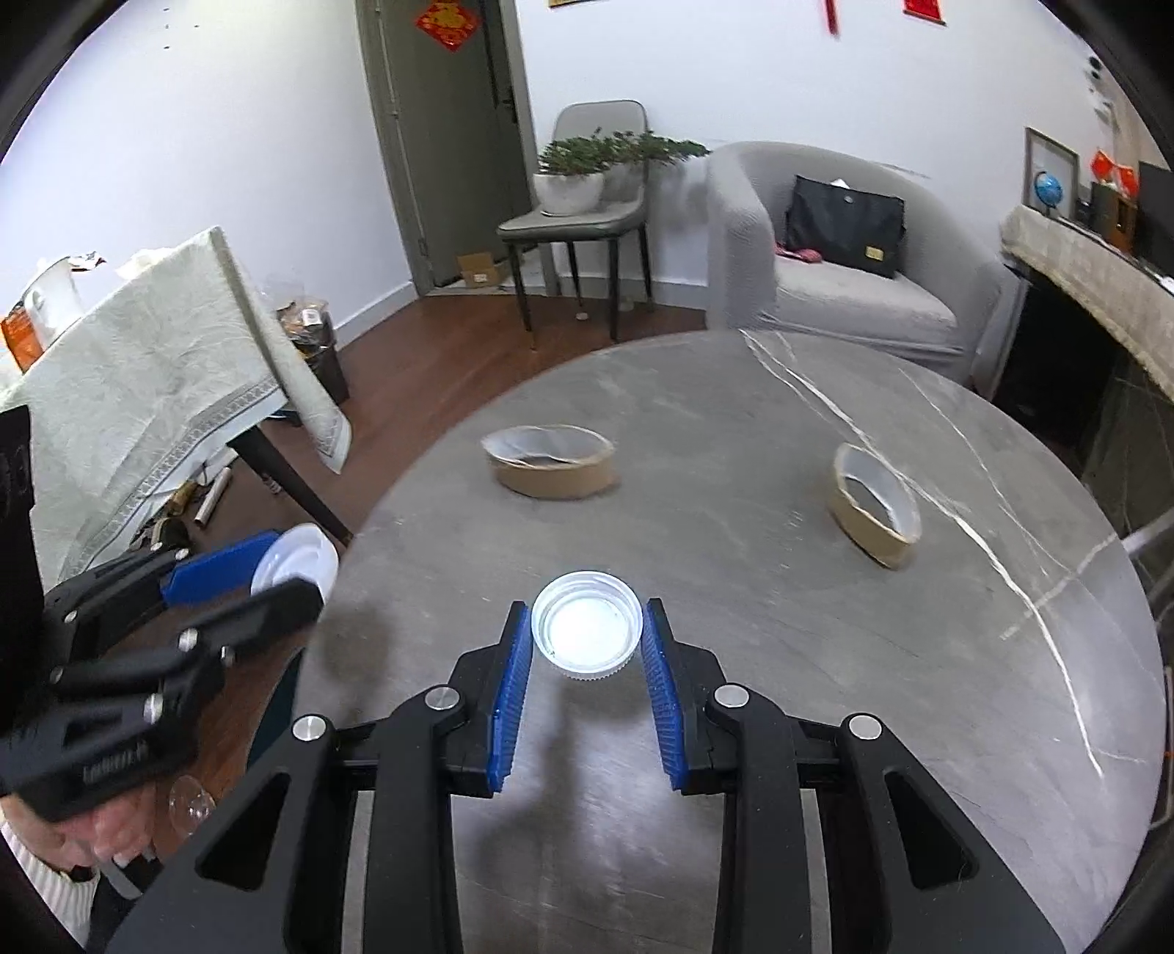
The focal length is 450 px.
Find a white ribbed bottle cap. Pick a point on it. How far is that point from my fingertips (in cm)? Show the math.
Where the fingertips would meet: at (589, 619), depth ≈ 12.9 cm
White ribbed bottle cap: at (585, 633), depth ≈ 12.4 cm
Ahead = object depth - fingertip depth = 12.4 - 12.9 = -0.5 cm
Right of the fingertips ≈ -0.1 cm
Down from the fingertips ≈ 0.3 cm
Straight-line distance = sqrt(ahead^2 + right^2 + down^2) = sqrt((-0.5)^2 + (-0.1)^2 + 0.3^2) = 0.6 cm
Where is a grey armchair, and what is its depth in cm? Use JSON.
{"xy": [844, 272], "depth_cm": 86.6}
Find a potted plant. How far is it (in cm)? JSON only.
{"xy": [580, 177], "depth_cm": 107.5}
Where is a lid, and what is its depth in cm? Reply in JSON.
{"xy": [298, 558], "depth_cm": 14.0}
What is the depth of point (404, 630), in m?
0.172
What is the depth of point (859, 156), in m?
0.901
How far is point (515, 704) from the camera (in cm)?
8.8
